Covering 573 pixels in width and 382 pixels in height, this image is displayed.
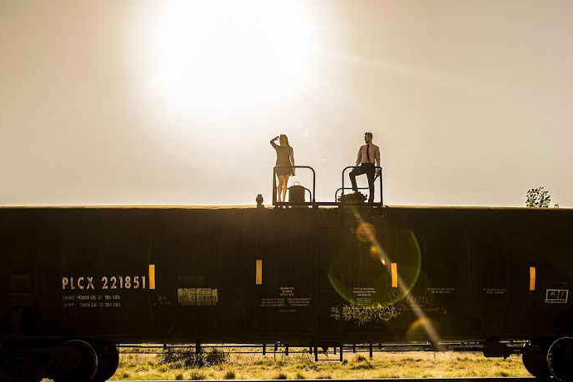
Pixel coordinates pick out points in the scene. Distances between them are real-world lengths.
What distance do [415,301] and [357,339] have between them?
4.66 ft

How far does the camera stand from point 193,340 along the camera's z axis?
1113 centimetres

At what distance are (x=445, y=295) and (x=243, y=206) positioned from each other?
4704 millimetres

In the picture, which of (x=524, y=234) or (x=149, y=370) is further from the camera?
(x=149, y=370)

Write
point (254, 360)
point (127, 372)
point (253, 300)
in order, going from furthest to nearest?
1. point (254, 360)
2. point (127, 372)
3. point (253, 300)

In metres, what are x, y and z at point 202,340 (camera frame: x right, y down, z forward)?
(-1.72, 3.10, 11.08)

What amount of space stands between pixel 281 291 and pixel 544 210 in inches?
252

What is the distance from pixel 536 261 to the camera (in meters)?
11.1

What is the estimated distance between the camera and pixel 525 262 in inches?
438

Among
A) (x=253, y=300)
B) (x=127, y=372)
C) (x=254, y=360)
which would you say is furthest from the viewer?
(x=254, y=360)

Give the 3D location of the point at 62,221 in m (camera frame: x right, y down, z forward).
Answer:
(-4.76, 0.66, 11.64)

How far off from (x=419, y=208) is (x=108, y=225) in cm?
672

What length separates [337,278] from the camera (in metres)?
10.9

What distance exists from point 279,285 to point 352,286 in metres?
1.48

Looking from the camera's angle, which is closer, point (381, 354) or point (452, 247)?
point (452, 247)

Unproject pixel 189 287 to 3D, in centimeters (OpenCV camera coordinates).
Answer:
(-197, 199, 1100)

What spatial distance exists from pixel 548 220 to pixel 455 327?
3302 mm

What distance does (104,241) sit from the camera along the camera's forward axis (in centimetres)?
1135

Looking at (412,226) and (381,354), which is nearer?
(412,226)

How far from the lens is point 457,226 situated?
11.3 metres

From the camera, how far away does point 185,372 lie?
1773 cm

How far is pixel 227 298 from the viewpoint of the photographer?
1096 cm

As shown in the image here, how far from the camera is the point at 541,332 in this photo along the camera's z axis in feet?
36.8
